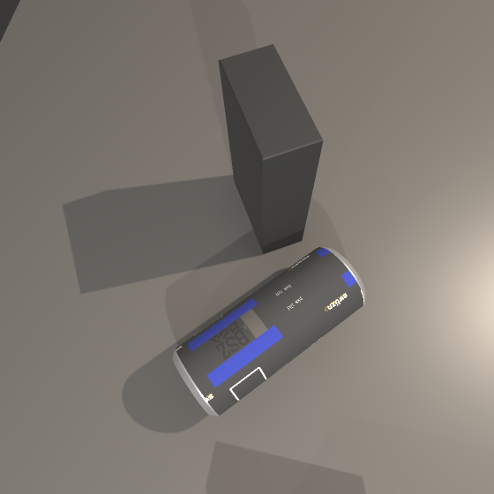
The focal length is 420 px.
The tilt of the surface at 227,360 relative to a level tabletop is 9°.
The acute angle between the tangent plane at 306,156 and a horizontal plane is 90°.
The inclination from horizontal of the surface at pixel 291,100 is 0°.
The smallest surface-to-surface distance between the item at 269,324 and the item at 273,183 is 2.0 cm.
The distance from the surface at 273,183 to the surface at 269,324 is 9.0 cm.
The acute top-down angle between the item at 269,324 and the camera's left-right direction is 36°.
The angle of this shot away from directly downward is 22°.
